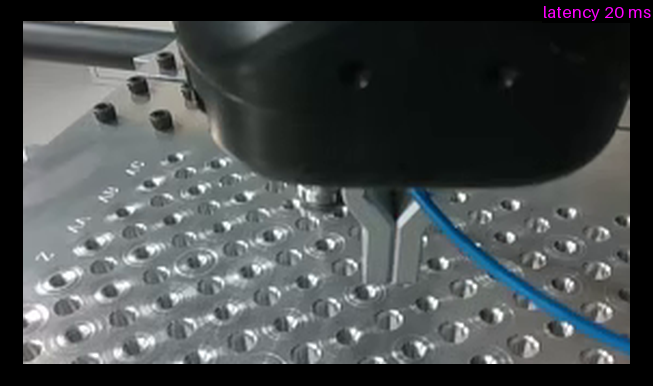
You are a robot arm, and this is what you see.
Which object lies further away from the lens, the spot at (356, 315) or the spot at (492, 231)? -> spot at (492, 231)
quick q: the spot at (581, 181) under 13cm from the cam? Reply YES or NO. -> NO
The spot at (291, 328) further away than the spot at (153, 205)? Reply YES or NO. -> NO
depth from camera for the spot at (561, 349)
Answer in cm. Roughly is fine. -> 19
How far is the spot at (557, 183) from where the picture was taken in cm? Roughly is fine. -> 25
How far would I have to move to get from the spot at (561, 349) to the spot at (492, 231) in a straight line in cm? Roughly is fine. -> 6
